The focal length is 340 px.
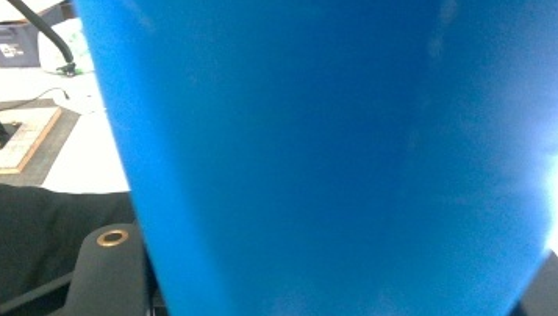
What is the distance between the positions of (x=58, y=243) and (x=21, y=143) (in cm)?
214.2

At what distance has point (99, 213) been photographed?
350 mm

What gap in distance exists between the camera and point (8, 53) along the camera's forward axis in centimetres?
280.6

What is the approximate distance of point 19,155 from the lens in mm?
1879

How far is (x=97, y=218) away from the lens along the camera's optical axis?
0.345 m

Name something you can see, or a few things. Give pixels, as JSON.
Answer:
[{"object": "blue wall", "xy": [336, 157]}]

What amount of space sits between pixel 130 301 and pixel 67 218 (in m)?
0.337

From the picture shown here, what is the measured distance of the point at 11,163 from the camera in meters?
1.821

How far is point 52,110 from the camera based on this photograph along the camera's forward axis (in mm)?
2282

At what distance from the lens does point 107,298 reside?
6.6 centimetres

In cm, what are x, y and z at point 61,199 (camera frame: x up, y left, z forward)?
(-4.6, 24.4, 36.7)

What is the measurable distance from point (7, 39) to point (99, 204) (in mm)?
3353

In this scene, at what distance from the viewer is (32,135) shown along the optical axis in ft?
6.703

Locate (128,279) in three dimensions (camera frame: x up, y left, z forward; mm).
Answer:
(-26, 32, 71)
